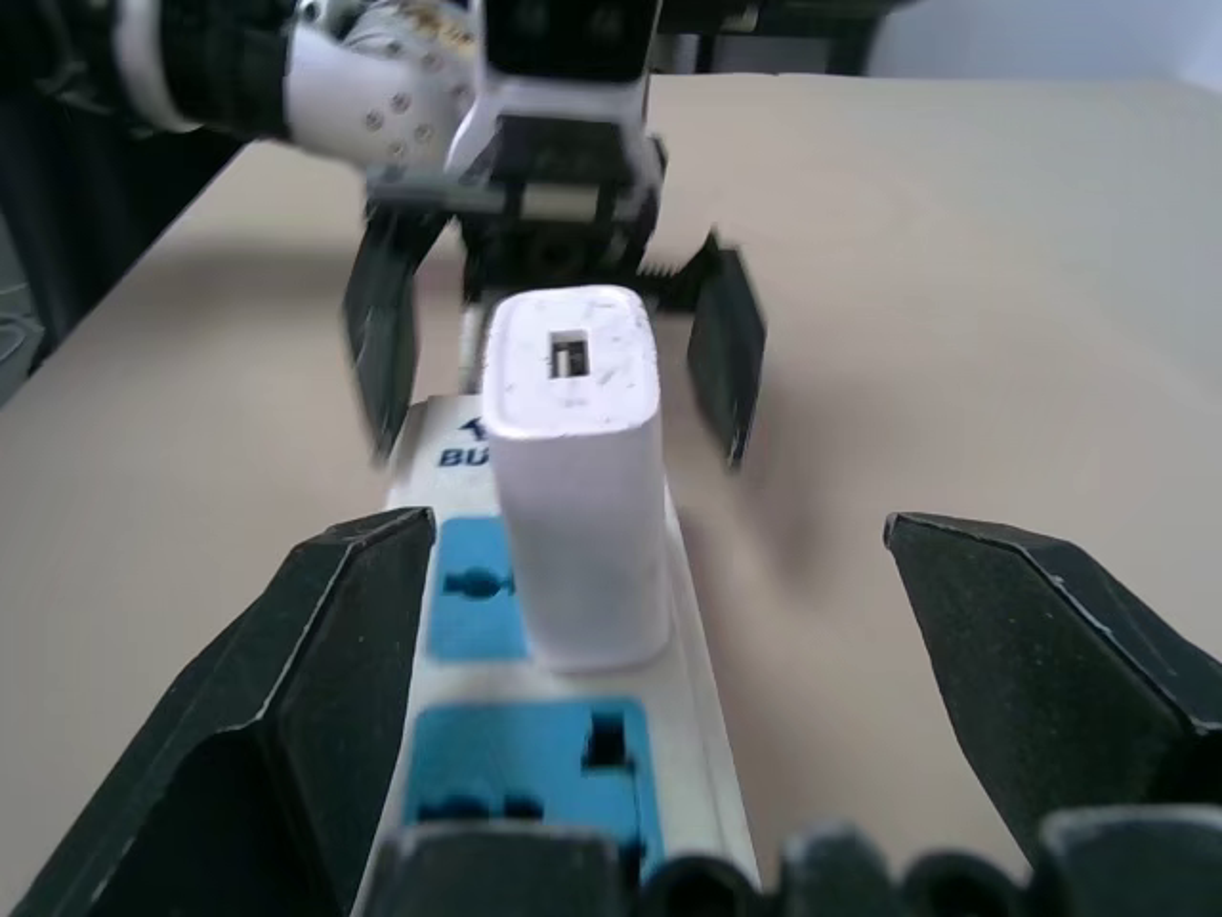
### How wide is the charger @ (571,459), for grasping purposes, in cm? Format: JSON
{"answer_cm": 2.3}

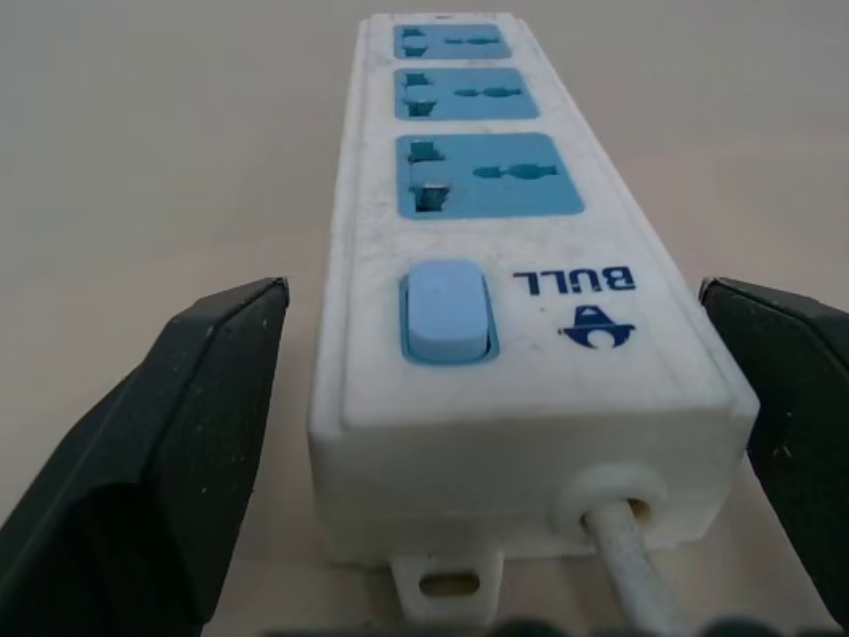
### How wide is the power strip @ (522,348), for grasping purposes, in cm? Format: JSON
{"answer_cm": 5.3}

